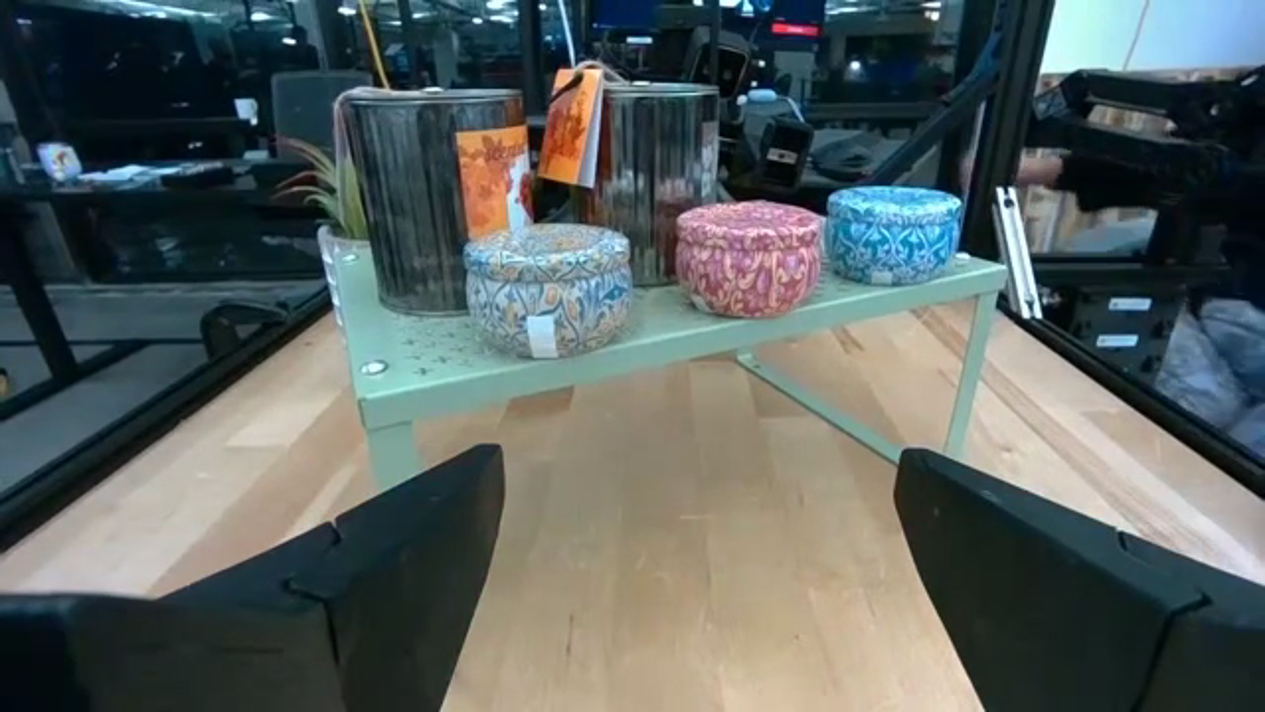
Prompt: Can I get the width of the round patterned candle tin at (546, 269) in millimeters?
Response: 58mm

